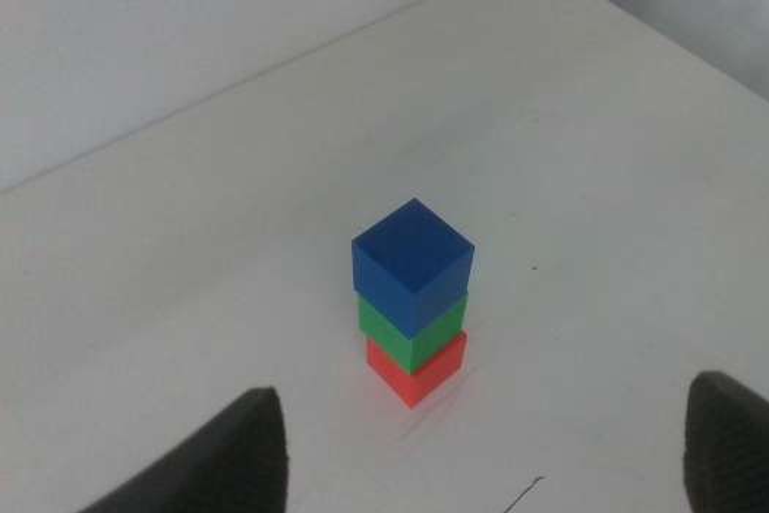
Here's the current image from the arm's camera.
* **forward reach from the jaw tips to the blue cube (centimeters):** 25
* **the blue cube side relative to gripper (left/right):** left
